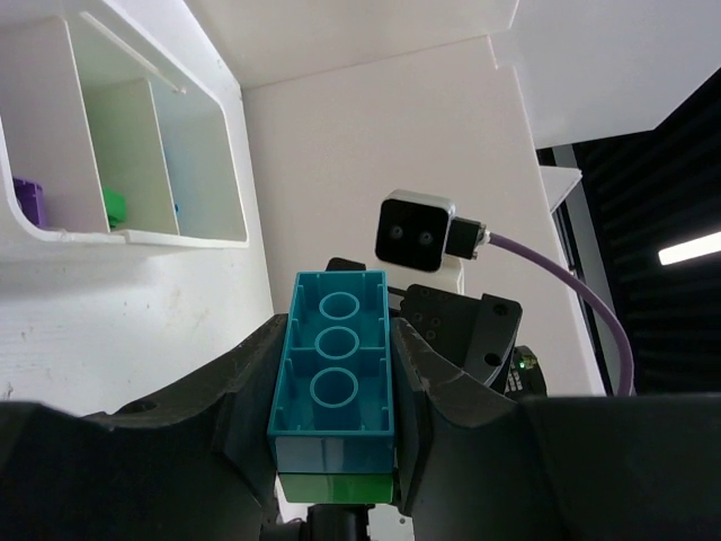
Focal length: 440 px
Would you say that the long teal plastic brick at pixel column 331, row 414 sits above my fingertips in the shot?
No.
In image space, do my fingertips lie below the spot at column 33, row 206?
Yes.
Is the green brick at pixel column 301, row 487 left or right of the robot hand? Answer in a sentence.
To reach the green brick at pixel column 301, row 487, the hand has to go left.
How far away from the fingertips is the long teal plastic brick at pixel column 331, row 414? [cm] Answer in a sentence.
The distance separating the long teal plastic brick at pixel column 331, row 414 from the fingertips is 4.4 centimeters.
